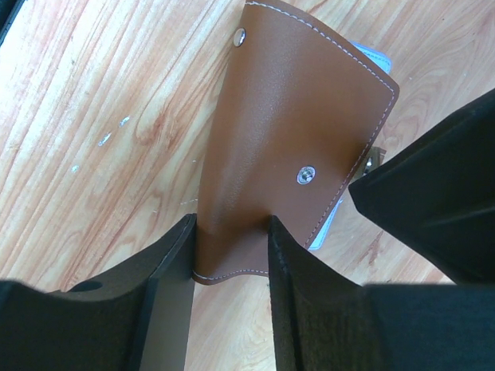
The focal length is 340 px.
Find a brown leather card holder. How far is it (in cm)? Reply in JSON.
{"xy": [308, 99], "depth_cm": 13.2}
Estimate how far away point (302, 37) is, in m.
0.124
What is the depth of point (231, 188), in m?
0.133
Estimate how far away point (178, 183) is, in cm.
15.2
